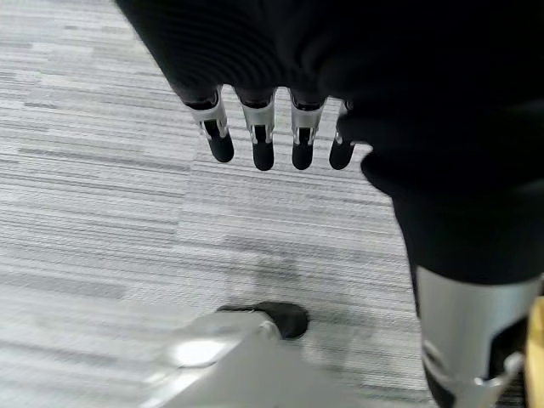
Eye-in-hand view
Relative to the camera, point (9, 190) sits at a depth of 591 mm.
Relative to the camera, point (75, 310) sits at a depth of 523 mm.
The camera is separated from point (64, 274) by 541 mm.
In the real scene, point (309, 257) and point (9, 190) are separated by 682 mm, point to point.
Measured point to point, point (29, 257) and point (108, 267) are 166 mm apart.
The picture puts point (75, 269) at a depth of 545 mm.
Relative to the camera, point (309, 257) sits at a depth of 568 mm.
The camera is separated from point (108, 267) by 549 mm.
